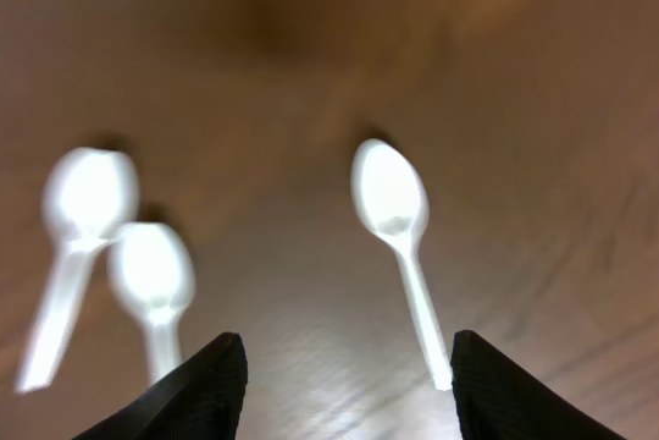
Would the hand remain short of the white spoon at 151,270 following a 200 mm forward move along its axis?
Nope
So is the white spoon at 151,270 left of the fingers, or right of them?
Left
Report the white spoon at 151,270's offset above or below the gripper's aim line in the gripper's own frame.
Down: 65 mm
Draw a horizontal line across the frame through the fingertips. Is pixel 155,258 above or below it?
Above
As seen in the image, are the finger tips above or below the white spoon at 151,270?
Below
